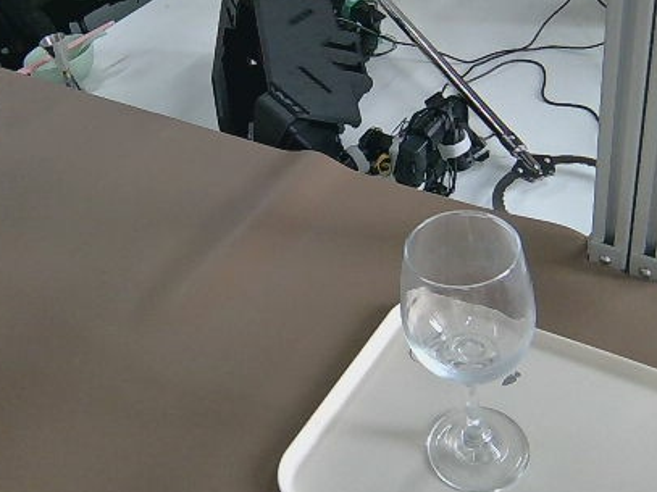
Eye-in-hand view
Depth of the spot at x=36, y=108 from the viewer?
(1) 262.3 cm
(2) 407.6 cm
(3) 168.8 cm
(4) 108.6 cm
(4)
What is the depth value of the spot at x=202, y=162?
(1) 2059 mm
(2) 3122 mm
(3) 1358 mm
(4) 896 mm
(4)
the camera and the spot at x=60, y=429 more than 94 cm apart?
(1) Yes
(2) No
(2)
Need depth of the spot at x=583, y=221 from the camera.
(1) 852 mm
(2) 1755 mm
(1)
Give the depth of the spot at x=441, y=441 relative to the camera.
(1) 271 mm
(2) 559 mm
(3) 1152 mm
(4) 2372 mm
(2)
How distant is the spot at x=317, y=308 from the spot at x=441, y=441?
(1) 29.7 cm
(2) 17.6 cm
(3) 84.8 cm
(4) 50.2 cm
(2)
